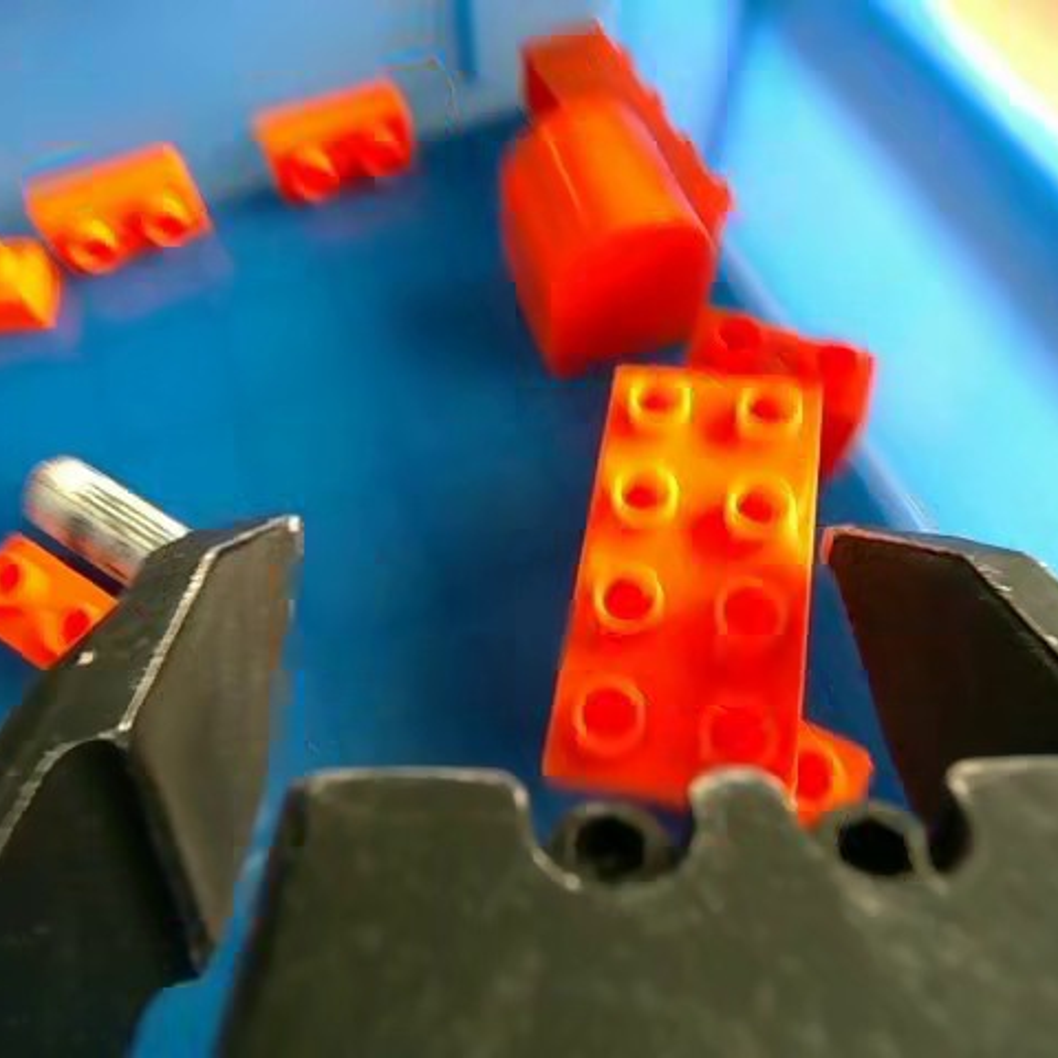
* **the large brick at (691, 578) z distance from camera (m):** 0.106
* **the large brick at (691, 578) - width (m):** 0.027
